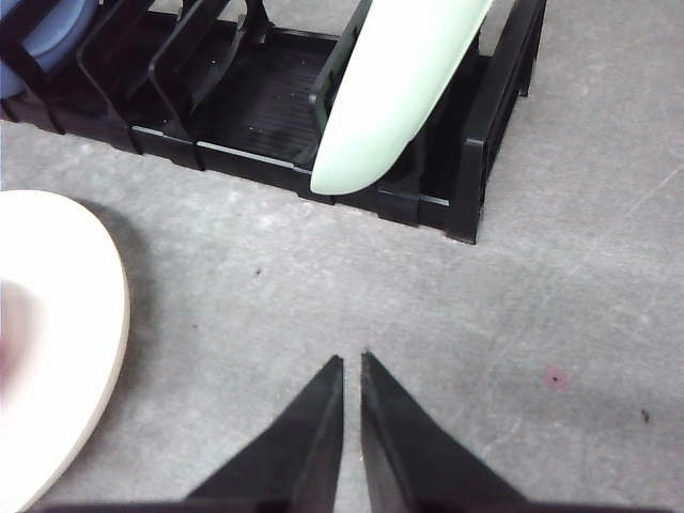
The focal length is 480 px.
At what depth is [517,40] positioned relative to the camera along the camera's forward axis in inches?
8.26

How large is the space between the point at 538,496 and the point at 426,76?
16.8 cm

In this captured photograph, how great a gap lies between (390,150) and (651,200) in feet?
0.514

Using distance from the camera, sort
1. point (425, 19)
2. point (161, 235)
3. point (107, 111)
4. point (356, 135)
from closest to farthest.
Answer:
point (425, 19)
point (356, 135)
point (161, 235)
point (107, 111)

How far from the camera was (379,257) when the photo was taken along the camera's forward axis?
260 millimetres

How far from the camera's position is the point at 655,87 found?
0.280 meters

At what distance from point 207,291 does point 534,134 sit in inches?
8.11

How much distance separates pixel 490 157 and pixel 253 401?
0.166 meters

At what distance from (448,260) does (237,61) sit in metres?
0.194

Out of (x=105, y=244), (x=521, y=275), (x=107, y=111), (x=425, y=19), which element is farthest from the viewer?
(x=107, y=111)

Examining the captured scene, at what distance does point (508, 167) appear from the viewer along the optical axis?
0.272 meters

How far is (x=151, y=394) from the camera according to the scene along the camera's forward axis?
24.6 cm

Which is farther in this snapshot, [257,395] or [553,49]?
[553,49]

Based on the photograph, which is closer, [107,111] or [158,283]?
[158,283]

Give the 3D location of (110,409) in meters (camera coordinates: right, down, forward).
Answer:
(-0.122, 0.078, 0.246)

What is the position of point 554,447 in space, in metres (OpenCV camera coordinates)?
(0.085, 0.080, 0.204)

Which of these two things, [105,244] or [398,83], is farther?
[105,244]

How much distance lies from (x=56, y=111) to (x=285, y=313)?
0.737 ft

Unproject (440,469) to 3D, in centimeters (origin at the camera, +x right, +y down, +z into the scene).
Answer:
(1.4, 3.3, 7.4)

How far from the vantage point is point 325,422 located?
3.51 inches

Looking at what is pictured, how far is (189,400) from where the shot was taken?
0.241m

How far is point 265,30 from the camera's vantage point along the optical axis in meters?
0.329

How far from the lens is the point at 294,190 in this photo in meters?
0.289
